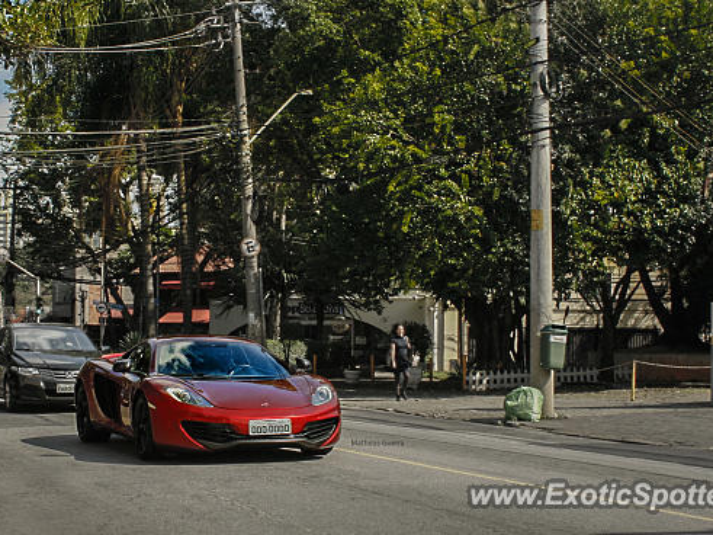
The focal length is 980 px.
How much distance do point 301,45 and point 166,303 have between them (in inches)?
1227

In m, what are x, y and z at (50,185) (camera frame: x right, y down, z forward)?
(-15.03, -4.02, 48.12)

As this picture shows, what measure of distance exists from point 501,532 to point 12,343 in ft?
46.8

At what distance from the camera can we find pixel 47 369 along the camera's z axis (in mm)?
18222

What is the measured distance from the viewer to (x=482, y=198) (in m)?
25.9

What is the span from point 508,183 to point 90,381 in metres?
14.8

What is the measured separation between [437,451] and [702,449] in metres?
4.59

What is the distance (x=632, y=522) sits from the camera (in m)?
7.83

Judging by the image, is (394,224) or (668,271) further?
(668,271)

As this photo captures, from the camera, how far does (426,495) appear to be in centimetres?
894

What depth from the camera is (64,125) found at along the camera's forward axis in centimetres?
4494

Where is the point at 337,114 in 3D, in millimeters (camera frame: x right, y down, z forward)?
(-553, -4485, 28733)

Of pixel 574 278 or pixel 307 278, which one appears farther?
pixel 307 278

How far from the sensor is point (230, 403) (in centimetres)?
1051

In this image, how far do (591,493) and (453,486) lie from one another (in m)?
1.30

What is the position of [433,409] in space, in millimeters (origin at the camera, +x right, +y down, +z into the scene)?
(1726, 3175, 22020)

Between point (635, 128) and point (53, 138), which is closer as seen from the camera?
point (635, 128)

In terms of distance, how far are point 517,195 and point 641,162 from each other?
3.75m

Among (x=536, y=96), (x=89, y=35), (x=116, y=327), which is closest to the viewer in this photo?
(x=536, y=96)

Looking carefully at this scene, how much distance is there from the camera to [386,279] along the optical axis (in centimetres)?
2900

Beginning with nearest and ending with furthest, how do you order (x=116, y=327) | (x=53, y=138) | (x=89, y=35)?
(x=89, y=35) < (x=53, y=138) < (x=116, y=327)

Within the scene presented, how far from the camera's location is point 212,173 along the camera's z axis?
135ft

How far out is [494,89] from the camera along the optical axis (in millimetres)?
26540
